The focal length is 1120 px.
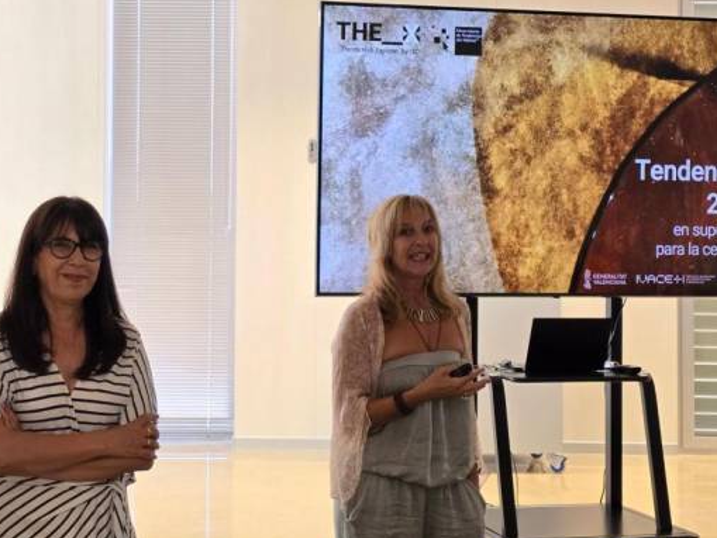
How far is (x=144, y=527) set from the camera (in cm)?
555

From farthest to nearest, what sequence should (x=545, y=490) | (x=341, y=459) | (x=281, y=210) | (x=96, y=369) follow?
(x=281, y=210) > (x=545, y=490) > (x=341, y=459) > (x=96, y=369)

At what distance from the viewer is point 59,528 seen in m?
2.19

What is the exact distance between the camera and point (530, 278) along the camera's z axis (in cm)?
511

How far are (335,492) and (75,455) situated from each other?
930 mm

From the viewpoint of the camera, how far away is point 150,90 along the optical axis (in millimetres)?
8208

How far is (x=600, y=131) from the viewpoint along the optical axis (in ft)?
17.0

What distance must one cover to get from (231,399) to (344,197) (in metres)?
3.64

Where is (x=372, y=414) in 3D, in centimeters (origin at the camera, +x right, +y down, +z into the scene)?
(4, 38, 293)

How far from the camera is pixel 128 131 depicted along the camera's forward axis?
323 inches

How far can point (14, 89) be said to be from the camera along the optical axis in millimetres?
8061

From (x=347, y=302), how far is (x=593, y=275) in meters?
3.11

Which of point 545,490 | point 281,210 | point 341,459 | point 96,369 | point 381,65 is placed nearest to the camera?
point 96,369

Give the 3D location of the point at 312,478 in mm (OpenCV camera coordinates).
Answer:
(-291, 1311, 7031)

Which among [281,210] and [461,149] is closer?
[461,149]

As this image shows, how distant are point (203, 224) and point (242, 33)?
1414 mm

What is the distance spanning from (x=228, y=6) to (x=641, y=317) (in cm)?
377

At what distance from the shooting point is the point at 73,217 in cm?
232

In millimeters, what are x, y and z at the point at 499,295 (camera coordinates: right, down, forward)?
(633, 117, 5036)

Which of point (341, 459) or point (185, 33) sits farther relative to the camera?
point (185, 33)

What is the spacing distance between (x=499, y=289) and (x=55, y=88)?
434cm

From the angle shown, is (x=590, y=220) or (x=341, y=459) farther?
(x=590, y=220)

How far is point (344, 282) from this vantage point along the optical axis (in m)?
4.95
